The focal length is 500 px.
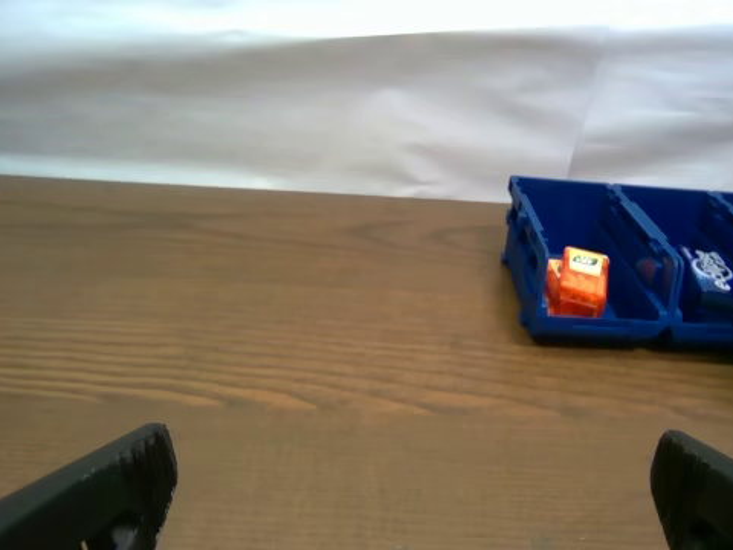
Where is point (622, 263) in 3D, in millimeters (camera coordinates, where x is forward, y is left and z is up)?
(414, -223, 10)

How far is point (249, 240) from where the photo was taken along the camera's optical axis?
52.0cm

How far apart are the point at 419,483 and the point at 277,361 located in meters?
0.140

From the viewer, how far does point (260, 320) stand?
409mm

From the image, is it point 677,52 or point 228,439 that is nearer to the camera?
point 228,439

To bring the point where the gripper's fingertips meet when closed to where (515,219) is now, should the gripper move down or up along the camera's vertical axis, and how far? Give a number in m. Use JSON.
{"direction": "up", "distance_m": 0.089}

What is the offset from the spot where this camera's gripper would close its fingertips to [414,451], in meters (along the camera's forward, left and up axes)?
(0.205, -0.022, -0.072)

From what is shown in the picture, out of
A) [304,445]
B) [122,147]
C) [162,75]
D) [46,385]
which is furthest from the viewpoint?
[122,147]

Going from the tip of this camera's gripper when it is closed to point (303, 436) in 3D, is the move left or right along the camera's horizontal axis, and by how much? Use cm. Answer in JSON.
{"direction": "left", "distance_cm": 4.6}

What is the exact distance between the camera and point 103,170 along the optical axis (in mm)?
640

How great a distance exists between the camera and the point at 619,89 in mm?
525

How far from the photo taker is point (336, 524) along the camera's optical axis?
0.262 meters

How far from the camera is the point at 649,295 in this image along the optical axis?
0.369 metres

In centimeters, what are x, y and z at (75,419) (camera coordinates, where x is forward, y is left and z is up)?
(32.0, 18.0, -9.0)

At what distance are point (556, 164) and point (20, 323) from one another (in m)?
0.552

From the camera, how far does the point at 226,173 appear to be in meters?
0.629

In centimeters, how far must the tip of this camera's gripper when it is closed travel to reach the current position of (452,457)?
21.9

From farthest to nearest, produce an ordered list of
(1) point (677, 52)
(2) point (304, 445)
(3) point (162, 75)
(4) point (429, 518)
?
(3) point (162, 75), (1) point (677, 52), (2) point (304, 445), (4) point (429, 518)

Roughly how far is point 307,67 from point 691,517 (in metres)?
0.560

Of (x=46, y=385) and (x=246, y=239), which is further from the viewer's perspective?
(x=246, y=239)

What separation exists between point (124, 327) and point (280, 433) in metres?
0.168

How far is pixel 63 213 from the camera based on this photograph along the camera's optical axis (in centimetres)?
56.2

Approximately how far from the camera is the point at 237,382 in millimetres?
349

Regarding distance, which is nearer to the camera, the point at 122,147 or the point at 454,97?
the point at 454,97

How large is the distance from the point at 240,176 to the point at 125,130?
14.1 centimetres

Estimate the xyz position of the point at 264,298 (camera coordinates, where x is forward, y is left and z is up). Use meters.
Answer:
(0.434, 0.086, -0.021)

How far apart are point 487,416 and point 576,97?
15.33 inches
